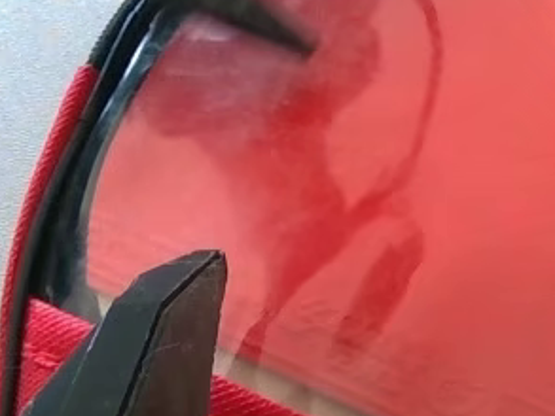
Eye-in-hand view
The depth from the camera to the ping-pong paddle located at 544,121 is 6.0 in.
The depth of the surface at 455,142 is 6.1 in.
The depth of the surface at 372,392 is 5.4 in.
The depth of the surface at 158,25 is 7.1 in.
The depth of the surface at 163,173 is 6.6 in.
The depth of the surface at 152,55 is 7.1 in.
